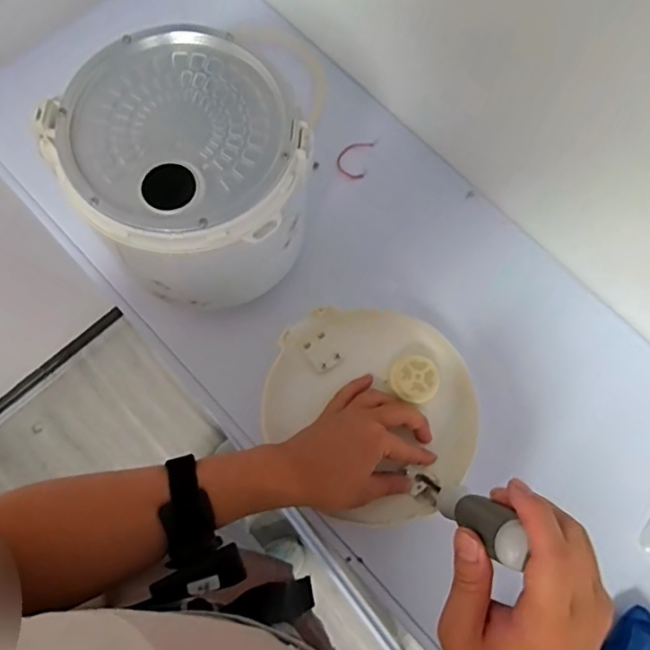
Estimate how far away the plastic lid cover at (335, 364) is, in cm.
50.4
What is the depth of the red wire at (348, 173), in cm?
62.9
